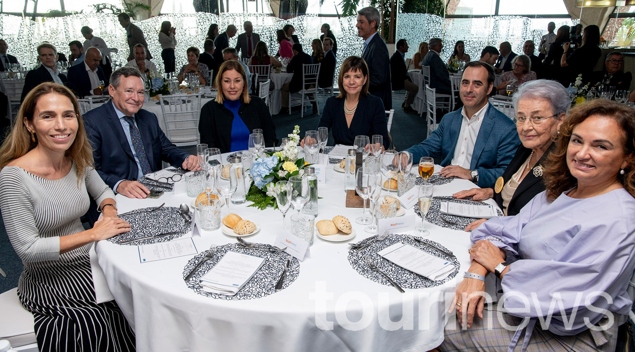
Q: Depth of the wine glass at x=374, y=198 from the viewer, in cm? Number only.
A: 162.0
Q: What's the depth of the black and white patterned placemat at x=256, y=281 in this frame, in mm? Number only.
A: 1338
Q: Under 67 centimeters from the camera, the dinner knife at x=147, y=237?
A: no
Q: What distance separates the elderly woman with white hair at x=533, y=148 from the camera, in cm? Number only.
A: 199.8
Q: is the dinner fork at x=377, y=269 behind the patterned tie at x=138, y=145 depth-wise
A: no
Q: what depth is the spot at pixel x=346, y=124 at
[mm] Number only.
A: 3175
